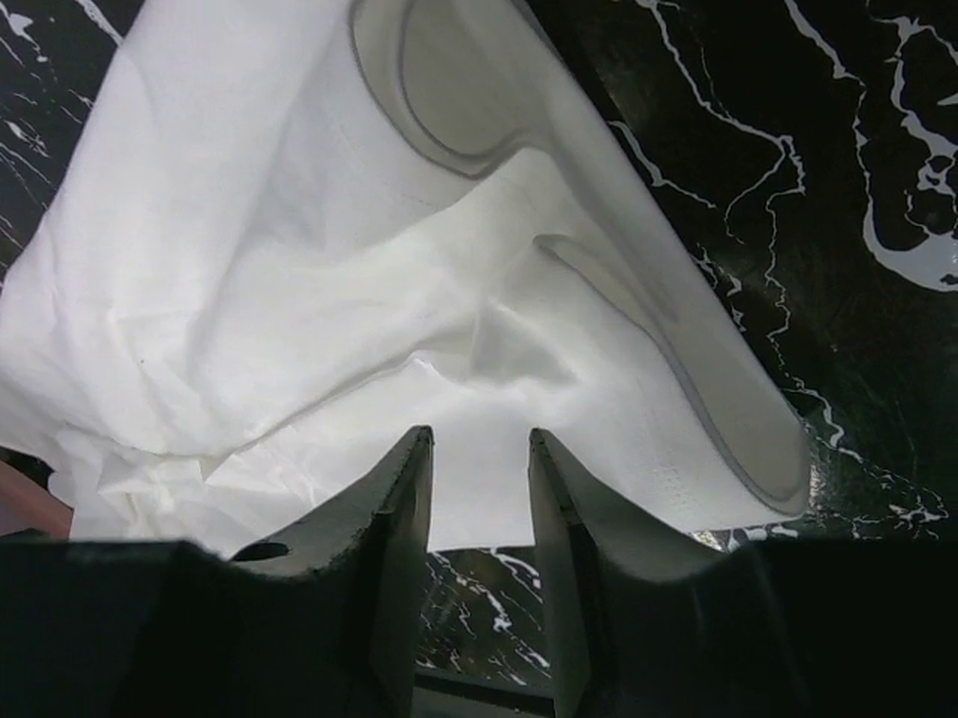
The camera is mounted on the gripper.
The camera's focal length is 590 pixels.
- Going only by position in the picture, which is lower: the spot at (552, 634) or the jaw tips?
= the spot at (552, 634)
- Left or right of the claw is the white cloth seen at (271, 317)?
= left
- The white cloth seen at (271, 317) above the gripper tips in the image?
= yes
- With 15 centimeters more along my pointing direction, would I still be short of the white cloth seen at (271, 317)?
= no
